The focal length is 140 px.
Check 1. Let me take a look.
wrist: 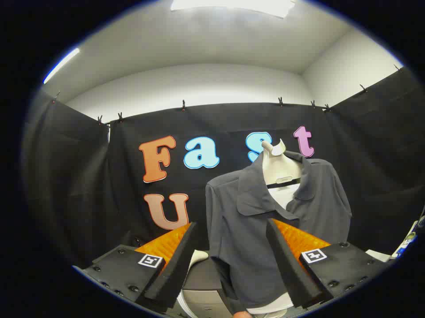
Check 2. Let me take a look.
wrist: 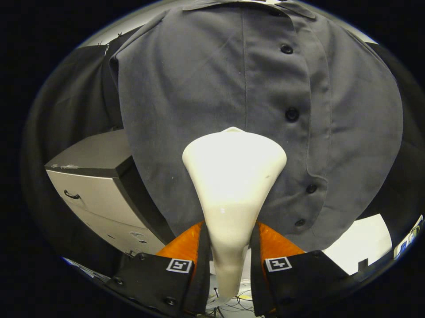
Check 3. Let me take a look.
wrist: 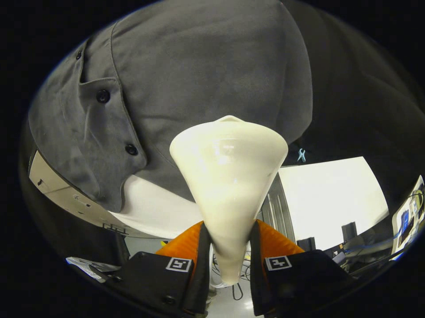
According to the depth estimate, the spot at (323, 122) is 78.2 centimetres from the camera.
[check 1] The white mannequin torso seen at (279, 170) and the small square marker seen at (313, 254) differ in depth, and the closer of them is the small square marker.
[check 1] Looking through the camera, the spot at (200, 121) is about 107.6 centimetres away.
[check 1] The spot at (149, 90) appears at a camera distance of 139.2 centimetres.
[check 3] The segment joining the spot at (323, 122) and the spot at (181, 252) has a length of 113.6 centimetres.
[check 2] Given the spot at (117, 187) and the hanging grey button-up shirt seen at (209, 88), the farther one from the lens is the spot at (117, 187).
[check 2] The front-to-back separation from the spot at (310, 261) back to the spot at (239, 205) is 7.0 centimetres.
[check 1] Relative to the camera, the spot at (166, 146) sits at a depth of 103.7 centimetres.
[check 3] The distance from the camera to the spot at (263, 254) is 6.8 centimetres.
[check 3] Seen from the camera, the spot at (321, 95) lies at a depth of 66.5 centimetres.
